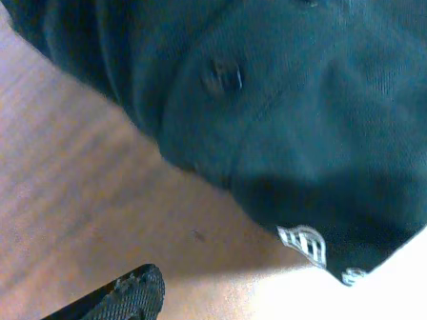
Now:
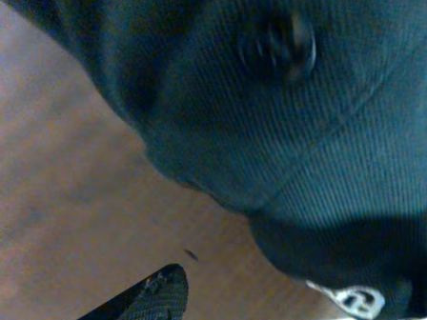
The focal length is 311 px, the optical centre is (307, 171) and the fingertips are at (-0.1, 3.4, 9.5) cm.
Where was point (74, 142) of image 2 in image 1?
[111, 165]
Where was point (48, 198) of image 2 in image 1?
[94, 206]
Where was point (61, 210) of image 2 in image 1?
[104, 214]
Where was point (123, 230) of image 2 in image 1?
[149, 223]
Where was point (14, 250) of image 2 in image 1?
[74, 243]
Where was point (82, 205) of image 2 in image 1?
[119, 208]
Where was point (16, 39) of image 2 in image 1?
[69, 95]
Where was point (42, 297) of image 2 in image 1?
[95, 275]
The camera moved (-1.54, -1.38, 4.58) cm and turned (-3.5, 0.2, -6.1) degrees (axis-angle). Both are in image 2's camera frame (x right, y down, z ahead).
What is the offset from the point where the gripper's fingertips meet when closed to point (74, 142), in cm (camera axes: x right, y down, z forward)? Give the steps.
In image 1: (111, 165)
Lens distortion: small
Without the rotation = (111, 165) rotated by (3.5, -0.2, 6.1) degrees = (111, 125)
Shift in x = 111 - 74 = 37 px
Pixels from centre = 111 - 307 = -196 px
Depth = (focal length * move right - pixels from centre * move ahead) / shift = (311 * (-1.54) - (-196) * 4.58) / 37 = (-478.94 - (-897.68)) / 37 = 418.74 / 37 = 11.3 cm
Right of the camera = (x - centre x) * depth / focal length = (74 - 307) * 11.3 / 311 = -8.5 cm
Down from the camera = (y - centre y) * depth / focal length = (142 - 171) * 11.3 / 311 = -1.1 cm
Offset = (right, down, depth) - fingertips = (-8.5, -1.1, 11.3) - (-0.1, 3.4, 9.5) = (-8.4, -4.5, 1.8) cm
Between the fingers? no
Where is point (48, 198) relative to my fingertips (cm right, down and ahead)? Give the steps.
In image 1: (94, 206)
Lens distortion: small
Without the rotation = (94, 206) rotated by (3.5, -0.2, 6.1) degrees = (91, 164)
Shift in x = 91 - 48 = 43 px
Pixels from centre = 91 - 307 = -216 px
Depth = (focal length * move right - pixels from centre * move ahead) / shift = (311 * (-1.54) - (-216) * 4.58) / 43 = (-478.94 - (-989.28)) / 43 = 510.34 / 43 = 11.9 cm
Right of the camera ≈ -10.1 cm
Down from the camera ≈ 1.1 cm
Offset = (right, down, depth) - fingertips = (-10.1, 1.1, 11.9) - (-0.1, 3.4, 9.5) = (-10.0, -2.3, 2.4) cm
Between the fingers? no
